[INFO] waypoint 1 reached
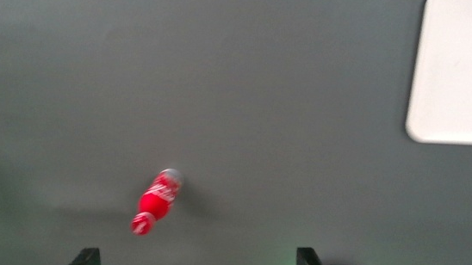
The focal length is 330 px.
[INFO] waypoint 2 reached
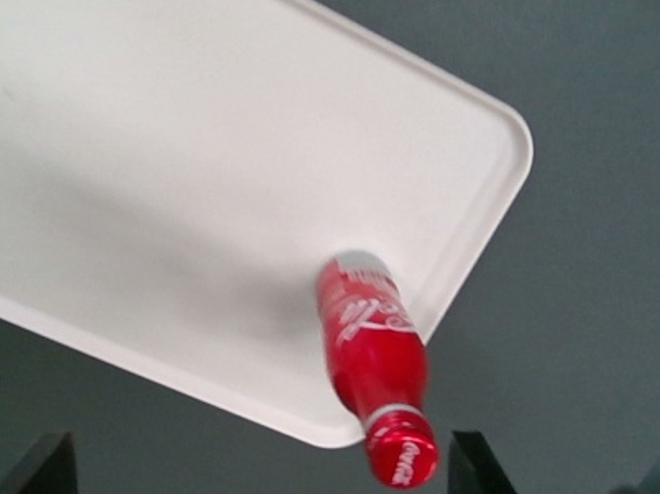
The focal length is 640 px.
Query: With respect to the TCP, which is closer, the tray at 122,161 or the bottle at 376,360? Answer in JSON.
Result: {"answer": "bottle"}
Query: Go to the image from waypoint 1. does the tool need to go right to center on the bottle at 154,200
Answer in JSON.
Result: {"answer": false}
